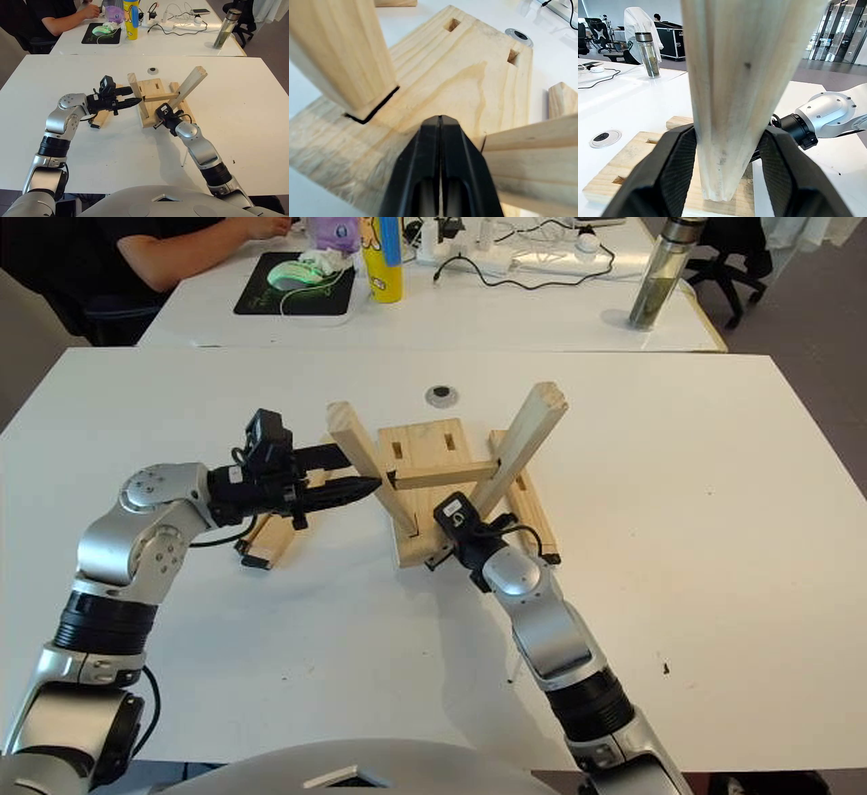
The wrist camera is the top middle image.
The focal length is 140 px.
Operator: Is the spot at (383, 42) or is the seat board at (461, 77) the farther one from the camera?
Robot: the seat board at (461, 77)
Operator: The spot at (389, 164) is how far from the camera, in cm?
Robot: 8.4 cm
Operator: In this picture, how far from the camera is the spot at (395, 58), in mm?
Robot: 124 mm
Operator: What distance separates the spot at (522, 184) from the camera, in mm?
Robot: 65 mm
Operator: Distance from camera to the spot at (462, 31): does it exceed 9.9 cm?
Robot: yes
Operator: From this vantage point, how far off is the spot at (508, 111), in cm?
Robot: 12.2 cm
